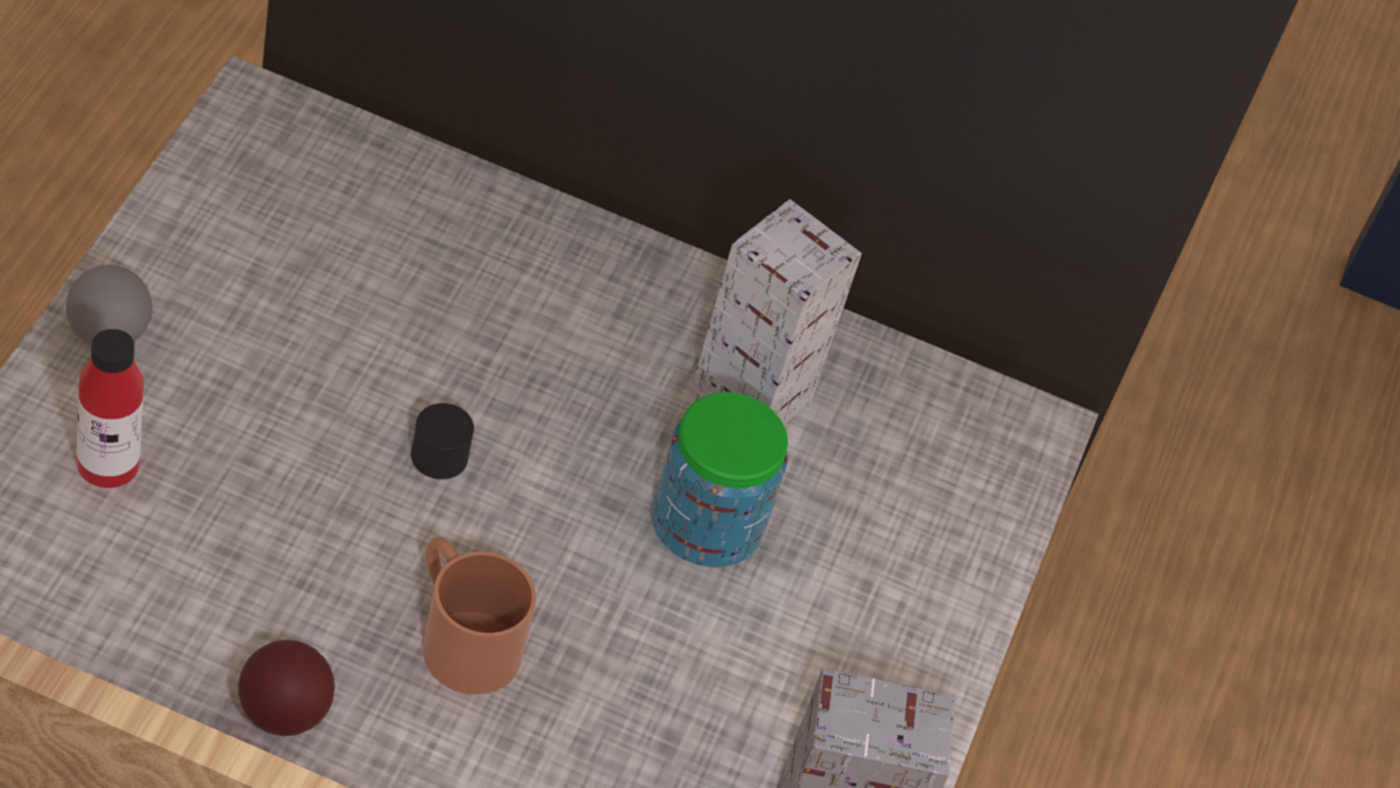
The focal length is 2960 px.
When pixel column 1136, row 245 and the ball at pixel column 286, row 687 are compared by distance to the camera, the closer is the ball at pixel column 286, row 687.
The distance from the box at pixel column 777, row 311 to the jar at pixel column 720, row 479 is 0.14 m.
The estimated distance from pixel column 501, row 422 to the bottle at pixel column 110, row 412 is 0.32 m.
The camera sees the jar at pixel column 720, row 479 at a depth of 2.14 m.
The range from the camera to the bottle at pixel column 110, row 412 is 2.10 m.
